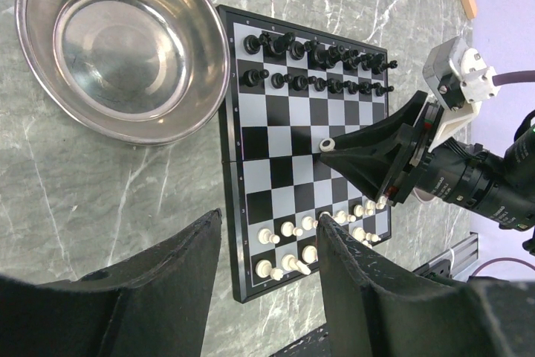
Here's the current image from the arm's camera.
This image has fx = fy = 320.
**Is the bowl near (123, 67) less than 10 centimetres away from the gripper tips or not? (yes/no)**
no

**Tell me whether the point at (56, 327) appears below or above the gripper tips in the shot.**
below

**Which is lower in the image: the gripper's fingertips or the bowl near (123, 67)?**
the gripper's fingertips

